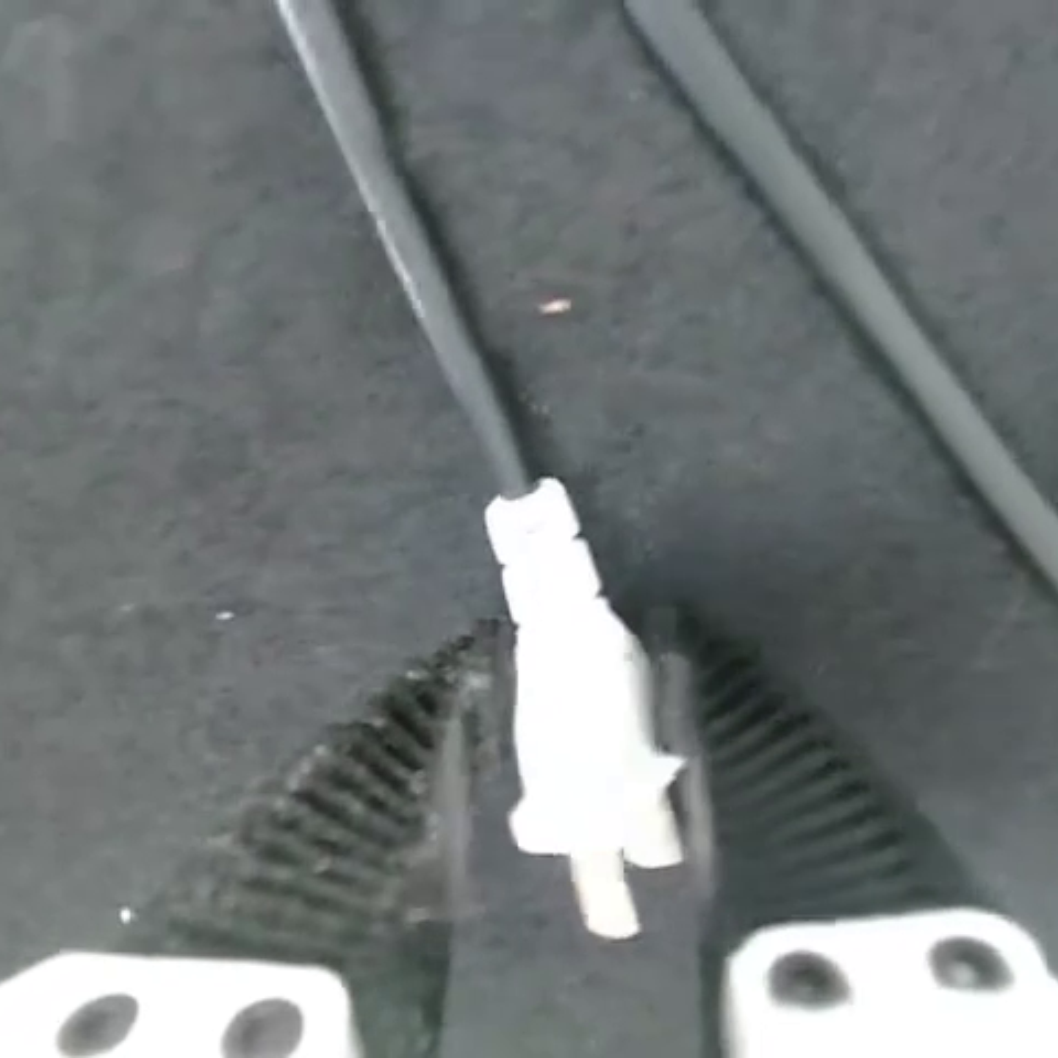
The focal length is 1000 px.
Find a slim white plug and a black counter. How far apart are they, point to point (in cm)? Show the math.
Slim white plug: pixel (574, 741), depth: about 11.0 cm
Black counter: pixel (120, 439), depth: about 10.9 cm
Difference across the image: about 5.9 cm
Depth difference = 11.0 - 10.9 = 0.1 cm
Distance = sqrt(difference across the image^2 + depth difference^2) = sqrt(5.9^2 + 0.1^2) = 5.9 cm
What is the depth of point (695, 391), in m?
0.105
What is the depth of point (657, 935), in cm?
14.0
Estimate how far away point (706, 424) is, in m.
0.107
